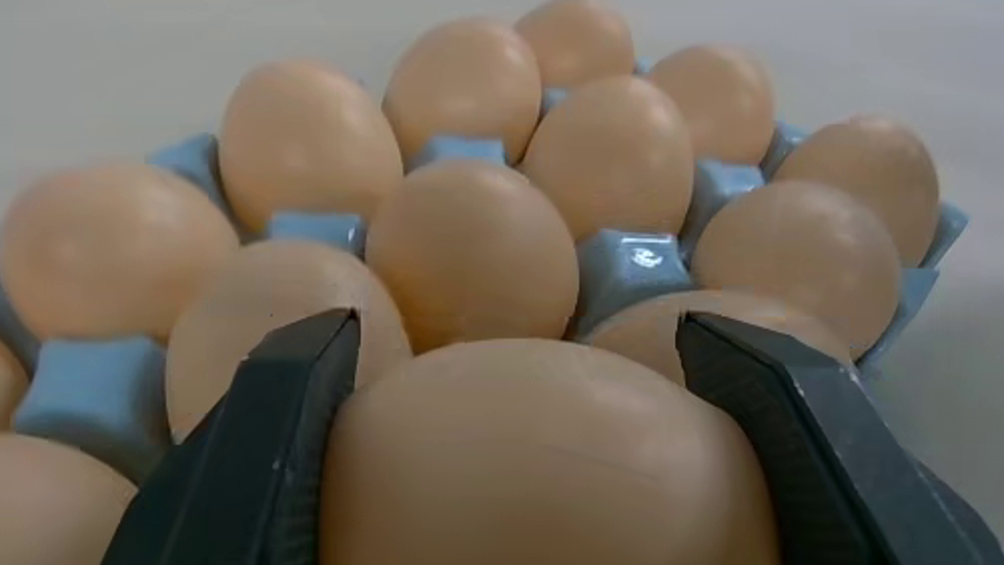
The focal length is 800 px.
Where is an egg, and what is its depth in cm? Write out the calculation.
Location: (548, 545)
Edge pixels: (321, 551), (776, 551)
Apparent size = 776 − 321 = 455 px
Real size ≈ 4.2 cm
Distance = focal length × real size ÷ apparent size = 800 × 4.2 ÷ 455 = 7.4 cm
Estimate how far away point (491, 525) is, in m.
0.069
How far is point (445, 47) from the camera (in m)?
0.216
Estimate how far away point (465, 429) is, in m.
0.075
